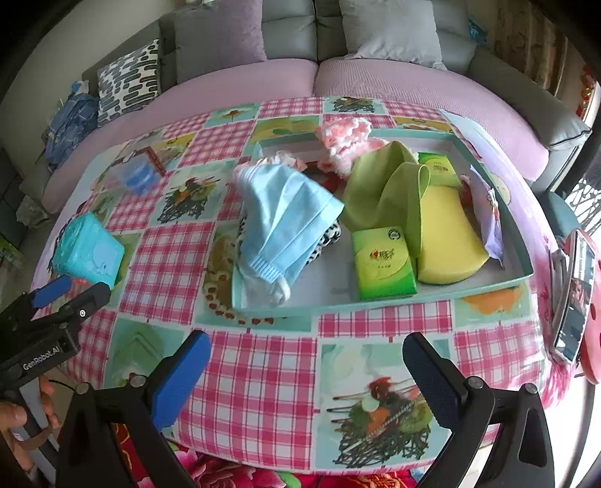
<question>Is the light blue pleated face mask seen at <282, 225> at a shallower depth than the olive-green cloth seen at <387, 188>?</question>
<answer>Yes</answer>
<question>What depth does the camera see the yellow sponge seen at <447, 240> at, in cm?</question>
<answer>17.2</answer>
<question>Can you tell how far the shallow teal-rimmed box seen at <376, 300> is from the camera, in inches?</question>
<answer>6.9</answer>
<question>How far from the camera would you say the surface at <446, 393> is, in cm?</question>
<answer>6.2</answer>
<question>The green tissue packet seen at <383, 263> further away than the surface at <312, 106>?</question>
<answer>No</answer>
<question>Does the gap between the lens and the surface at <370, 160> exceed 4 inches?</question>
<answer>Yes</answer>
